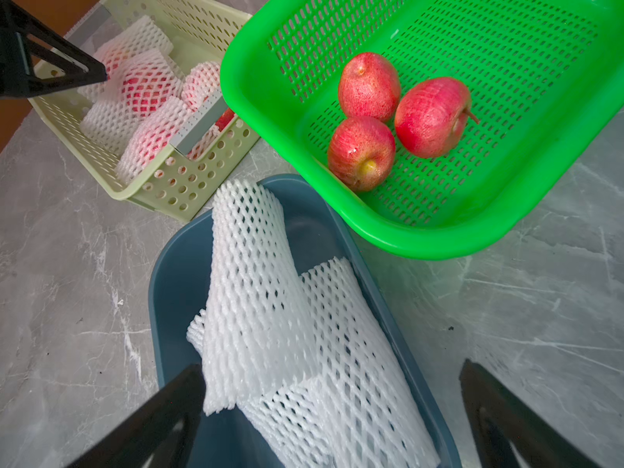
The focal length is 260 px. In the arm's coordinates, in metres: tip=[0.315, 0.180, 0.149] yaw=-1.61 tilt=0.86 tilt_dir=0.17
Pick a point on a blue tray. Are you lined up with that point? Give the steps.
Blue tray: pixel (231, 444)
Where the gripper would land if it went straight down: (365, 360)
Offset right in the picture ≈ -0.113 m
Offset up in the picture ≈ -0.061 m
Picture right, in the arm's axes = (cos(yaw), sin(yaw)) = (cos(-1.61), sin(-1.61)) = (-0.039, -0.999)
Picture up, in the arm's axes = (-sin(yaw), cos(yaw)) = (0.999, -0.039)
Move = offset right × picture right + offset up × picture up = -0.113 × (-0.039, -0.999) + (-0.061) × (0.999, -0.039) = (-0.057, 0.115) m
Goal = tip + move = (0.315, 0.180) + (-0.057, 0.115) = (0.258, 0.295) m
Length of the move = √((-0.057)² + 0.115²) = 0.128 m
Lined up (within 0.02 m)? 0.128 ≥ 0.02, so no
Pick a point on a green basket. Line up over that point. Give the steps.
Green basket: pixel (553, 62)
Where the gripper would land if it went straight down: (365, 360)
Offset right in the picture ≈ 0.191 m
Offset up in the picture ≈ 0.253 m
Picture right, in the arm's axes = (cos(yaw), sin(yaw)) = (cos(-1.61), sin(-1.61)) = (-0.039, -0.999)
Picture up, in the arm's axes = (-sin(yaw), cos(yaw)) = (0.999, -0.039)
Move = offset right × picture right + offset up × picture up = 0.191 × (-0.039, -0.999) + 0.253 × (0.999, -0.039) = (0.245, -0.201) m
Goal = tip + move = (0.315, 0.180) + (0.245, -0.201) = (0.560, -0.021) m
Length of the move = √(0.245² + (-0.201)²) = 0.317 m
Lined up already (within 0.02 m)? 0.317 ≥ 0.02, so no
